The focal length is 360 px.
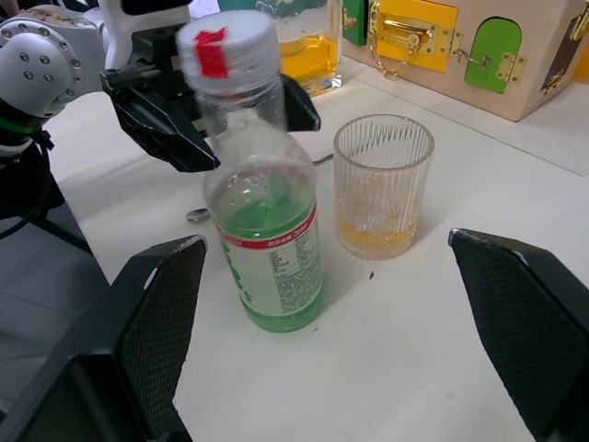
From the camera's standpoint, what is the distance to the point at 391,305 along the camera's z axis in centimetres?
26.6

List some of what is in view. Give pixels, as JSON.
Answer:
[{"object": "short ribbed glass", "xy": [384, 183]}]

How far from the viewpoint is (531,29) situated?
344 mm

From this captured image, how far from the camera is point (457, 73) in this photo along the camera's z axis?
426 millimetres

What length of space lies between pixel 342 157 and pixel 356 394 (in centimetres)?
15.1

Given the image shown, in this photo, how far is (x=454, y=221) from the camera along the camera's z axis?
0.315 meters

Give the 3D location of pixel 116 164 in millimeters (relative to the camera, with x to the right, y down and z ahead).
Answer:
(-208, -64, 420)

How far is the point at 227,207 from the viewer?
0.179 m

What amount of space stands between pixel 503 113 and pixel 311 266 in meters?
0.328

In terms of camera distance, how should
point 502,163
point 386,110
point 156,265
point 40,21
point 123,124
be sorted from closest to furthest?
point 156,265 < point 123,124 < point 40,21 < point 502,163 < point 386,110

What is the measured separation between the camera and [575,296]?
63 millimetres

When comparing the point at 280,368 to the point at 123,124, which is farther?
the point at 280,368

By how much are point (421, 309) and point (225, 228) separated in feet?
0.520

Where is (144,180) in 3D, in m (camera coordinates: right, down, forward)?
(-0.165, -0.042, 0.394)

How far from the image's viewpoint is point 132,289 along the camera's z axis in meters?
0.066

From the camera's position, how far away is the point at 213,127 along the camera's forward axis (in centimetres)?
15.8

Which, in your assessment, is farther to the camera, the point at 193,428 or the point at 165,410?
the point at 193,428

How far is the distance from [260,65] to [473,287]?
4.27 inches
